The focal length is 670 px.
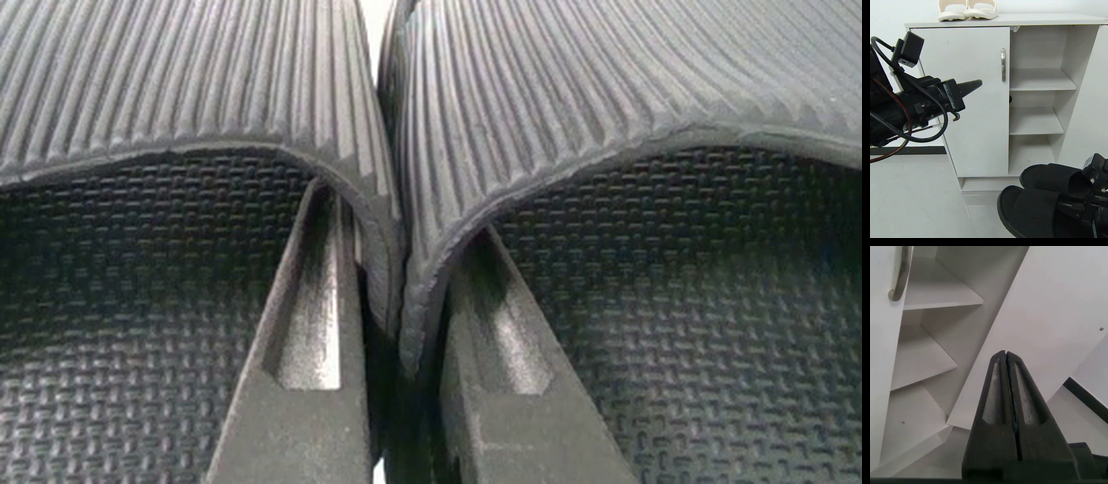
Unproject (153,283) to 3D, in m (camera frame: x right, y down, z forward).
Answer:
(-0.049, 0.007, 0.112)

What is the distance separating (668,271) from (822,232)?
31mm

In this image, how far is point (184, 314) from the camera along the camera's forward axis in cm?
10.8

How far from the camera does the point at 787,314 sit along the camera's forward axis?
0.414ft

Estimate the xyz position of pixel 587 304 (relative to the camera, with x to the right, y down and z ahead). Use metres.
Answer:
(0.026, 0.011, 0.119)

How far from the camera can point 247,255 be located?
0.117 meters

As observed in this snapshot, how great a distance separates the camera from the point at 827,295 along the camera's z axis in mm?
129

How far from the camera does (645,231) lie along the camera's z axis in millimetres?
128

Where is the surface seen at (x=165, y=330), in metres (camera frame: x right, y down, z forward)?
(-0.044, 0.015, 0.106)

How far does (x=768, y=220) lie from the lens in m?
0.133

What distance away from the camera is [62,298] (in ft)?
0.358

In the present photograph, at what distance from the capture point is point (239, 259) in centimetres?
11.6

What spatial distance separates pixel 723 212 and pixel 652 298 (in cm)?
2.3

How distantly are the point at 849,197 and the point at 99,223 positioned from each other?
140 mm

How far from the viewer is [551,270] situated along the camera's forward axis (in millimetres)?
121

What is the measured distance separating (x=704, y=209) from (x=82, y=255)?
0.114 metres
